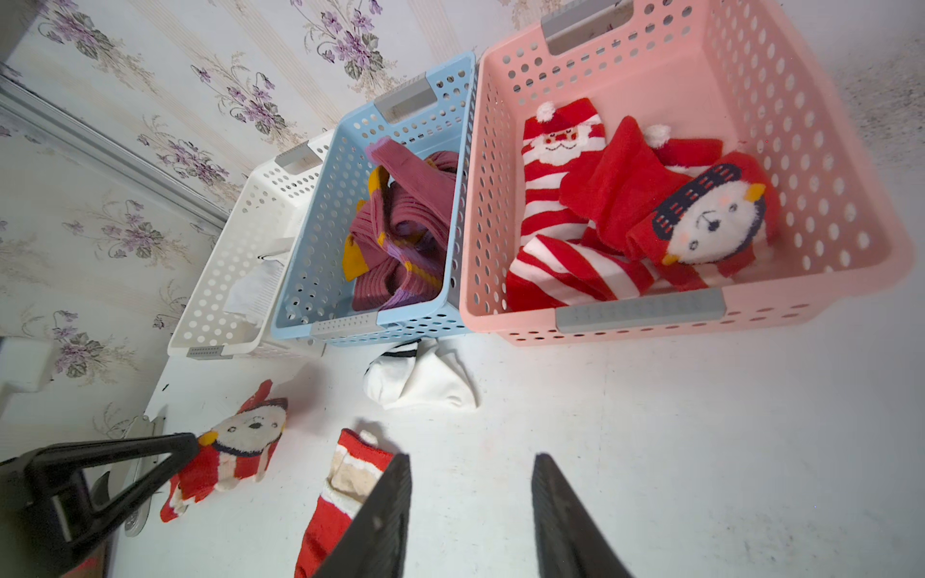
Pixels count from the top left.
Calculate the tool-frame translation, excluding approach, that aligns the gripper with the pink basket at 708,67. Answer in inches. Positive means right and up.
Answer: +8.8, +4.9
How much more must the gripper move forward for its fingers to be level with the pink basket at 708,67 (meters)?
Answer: 0.295
